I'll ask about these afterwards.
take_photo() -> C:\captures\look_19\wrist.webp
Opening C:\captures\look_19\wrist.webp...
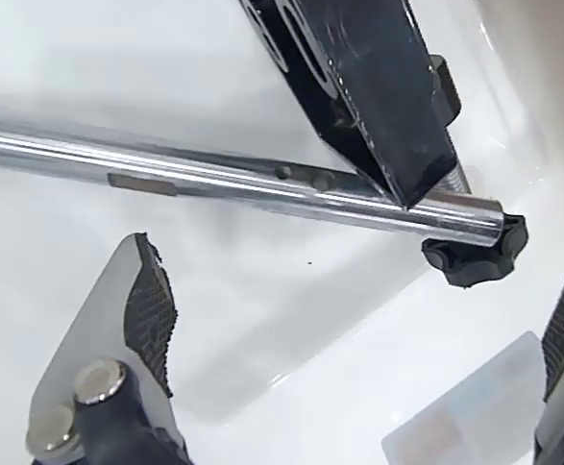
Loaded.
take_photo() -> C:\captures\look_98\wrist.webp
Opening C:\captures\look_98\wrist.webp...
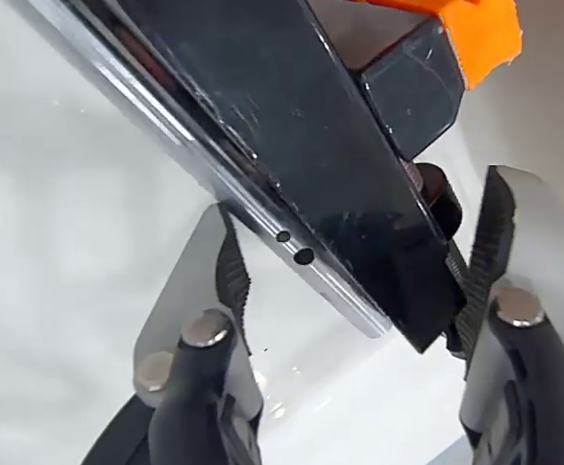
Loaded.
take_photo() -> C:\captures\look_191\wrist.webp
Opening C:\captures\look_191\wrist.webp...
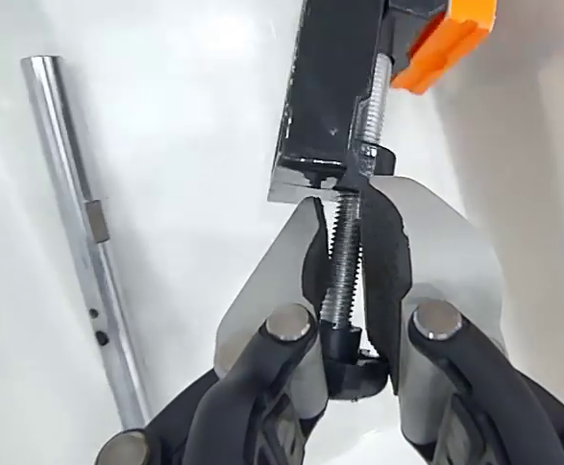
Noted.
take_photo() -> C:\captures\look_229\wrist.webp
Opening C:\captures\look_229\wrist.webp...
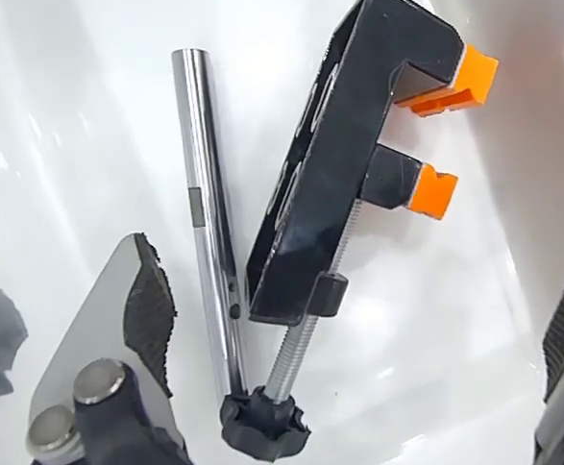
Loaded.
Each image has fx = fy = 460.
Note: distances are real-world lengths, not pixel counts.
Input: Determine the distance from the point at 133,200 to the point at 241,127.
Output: 5.0 centimeters
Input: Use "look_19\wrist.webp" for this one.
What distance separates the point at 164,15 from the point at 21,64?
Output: 3.7 centimeters
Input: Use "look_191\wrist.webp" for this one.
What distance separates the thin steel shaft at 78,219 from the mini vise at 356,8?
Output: 14.0 centimeters
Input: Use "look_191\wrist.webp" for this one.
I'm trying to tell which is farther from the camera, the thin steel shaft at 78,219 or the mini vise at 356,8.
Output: The thin steel shaft
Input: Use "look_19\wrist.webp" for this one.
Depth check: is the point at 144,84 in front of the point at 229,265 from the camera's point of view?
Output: Yes
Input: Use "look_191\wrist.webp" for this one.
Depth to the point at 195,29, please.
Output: 18.7 centimeters
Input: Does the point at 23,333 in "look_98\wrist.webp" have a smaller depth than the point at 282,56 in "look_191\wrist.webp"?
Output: Yes
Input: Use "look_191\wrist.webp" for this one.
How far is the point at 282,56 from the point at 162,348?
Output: 12.8 centimeters
